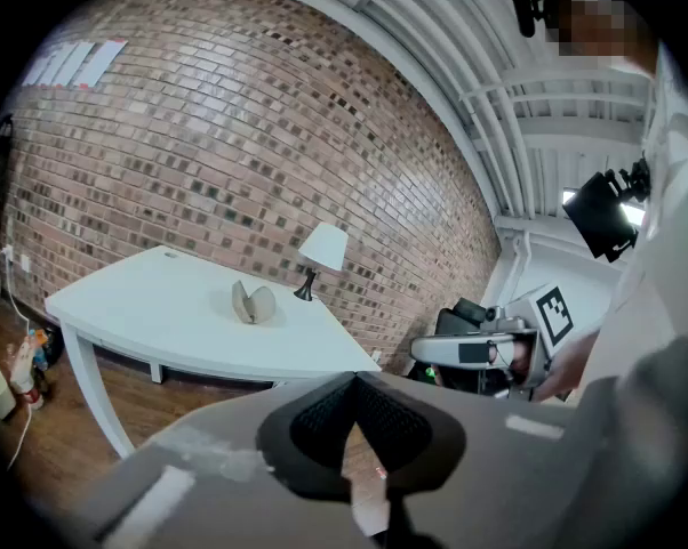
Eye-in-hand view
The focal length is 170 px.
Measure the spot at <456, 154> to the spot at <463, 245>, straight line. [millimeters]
877 mm
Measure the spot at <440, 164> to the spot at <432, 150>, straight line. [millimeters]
138 mm
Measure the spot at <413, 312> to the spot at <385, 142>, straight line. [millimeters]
1315 mm
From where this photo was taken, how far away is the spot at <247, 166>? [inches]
25.0 in
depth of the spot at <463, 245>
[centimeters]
154.5 cm
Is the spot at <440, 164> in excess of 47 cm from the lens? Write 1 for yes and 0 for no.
1
